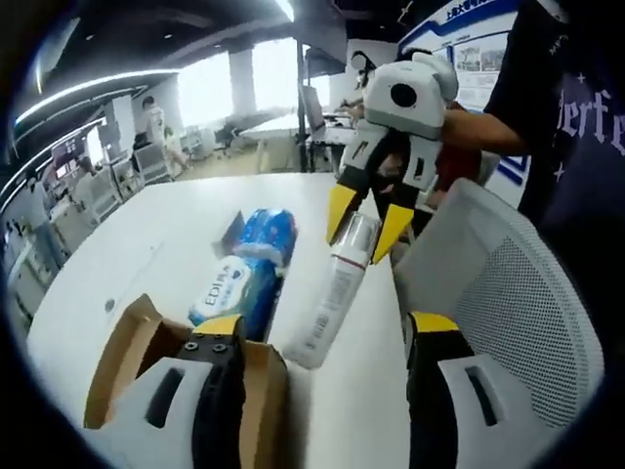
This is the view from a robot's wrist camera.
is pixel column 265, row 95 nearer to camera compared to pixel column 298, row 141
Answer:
No.
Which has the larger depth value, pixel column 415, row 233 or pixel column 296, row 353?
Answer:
pixel column 415, row 233
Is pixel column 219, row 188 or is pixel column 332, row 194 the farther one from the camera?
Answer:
pixel column 219, row 188
